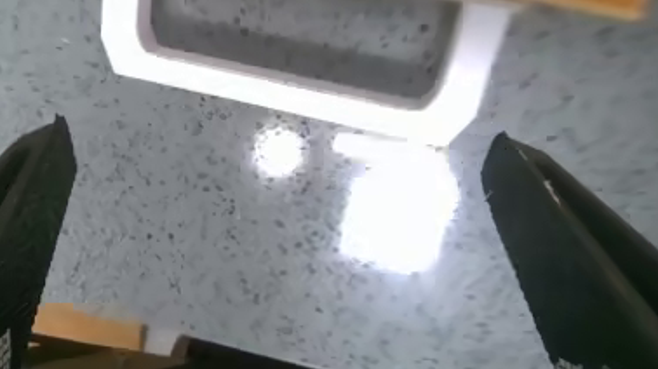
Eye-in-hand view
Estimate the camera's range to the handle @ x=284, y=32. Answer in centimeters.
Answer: 24.2 centimeters
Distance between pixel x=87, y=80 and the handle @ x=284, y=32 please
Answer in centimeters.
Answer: 9.8 centimeters
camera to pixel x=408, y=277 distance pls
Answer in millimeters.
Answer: 277 millimeters
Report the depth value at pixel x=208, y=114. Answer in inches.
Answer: 10.1 inches
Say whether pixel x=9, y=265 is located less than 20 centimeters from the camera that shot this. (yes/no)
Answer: Yes
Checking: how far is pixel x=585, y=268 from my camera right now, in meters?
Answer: 0.096 meters
